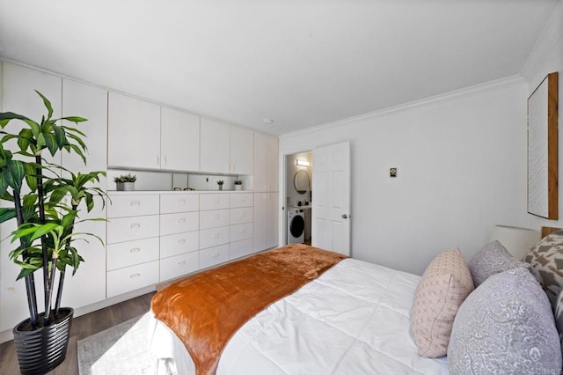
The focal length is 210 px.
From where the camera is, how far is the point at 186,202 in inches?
117

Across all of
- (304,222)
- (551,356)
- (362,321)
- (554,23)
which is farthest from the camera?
(304,222)

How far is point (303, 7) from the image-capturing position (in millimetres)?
1286

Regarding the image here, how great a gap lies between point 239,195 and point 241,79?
197 cm

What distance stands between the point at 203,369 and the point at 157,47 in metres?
2.16

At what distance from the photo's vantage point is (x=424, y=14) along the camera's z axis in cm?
133

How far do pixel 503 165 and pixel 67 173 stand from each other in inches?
174

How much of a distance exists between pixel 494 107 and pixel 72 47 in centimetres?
395

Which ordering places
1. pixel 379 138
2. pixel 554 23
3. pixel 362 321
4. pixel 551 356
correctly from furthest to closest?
pixel 379 138, pixel 554 23, pixel 362 321, pixel 551 356

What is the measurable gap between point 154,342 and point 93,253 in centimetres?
148

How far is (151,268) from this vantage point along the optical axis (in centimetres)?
263

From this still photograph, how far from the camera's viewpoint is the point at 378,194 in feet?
9.78

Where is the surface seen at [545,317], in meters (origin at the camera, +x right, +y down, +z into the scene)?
(0.75, 0.37, 0.59)

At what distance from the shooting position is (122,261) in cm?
241

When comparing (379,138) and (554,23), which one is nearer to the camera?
(554,23)

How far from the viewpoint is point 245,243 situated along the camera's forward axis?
12.2 feet

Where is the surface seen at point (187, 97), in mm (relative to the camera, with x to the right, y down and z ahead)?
(-1152, -1108, 2568)

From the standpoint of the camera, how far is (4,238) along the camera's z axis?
1788mm

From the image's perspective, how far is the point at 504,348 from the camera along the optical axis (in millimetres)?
584

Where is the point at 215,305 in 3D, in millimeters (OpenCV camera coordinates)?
(-385, 689, 1227)

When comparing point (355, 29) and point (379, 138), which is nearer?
point (355, 29)

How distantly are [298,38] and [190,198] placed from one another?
2.41 meters

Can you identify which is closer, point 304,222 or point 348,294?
point 348,294
